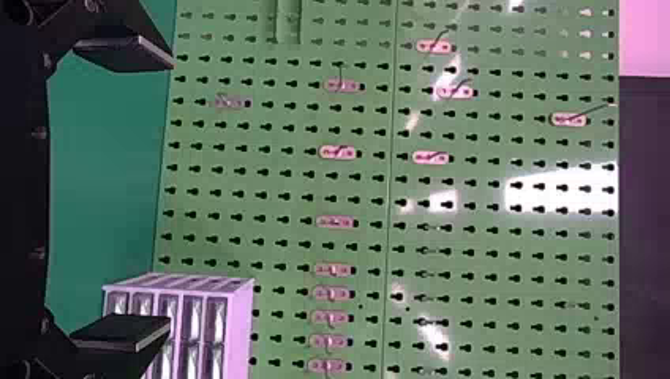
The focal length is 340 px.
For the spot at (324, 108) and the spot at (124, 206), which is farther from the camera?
The spot at (324, 108)
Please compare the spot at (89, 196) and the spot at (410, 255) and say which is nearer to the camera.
The spot at (89, 196)
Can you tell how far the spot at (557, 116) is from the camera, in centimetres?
73.9 centimeters
